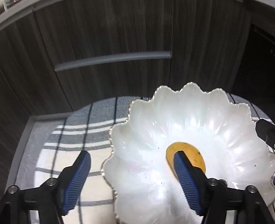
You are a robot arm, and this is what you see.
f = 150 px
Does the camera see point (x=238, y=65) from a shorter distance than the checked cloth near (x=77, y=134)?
Nope.
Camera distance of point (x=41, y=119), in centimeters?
~93.9 cm.
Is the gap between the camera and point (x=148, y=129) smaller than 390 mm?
Yep.
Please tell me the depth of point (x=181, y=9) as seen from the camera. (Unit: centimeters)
~50.0 cm.
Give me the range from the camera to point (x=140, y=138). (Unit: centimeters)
~25.3 cm.
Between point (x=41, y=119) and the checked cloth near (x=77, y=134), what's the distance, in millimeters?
~870 mm.
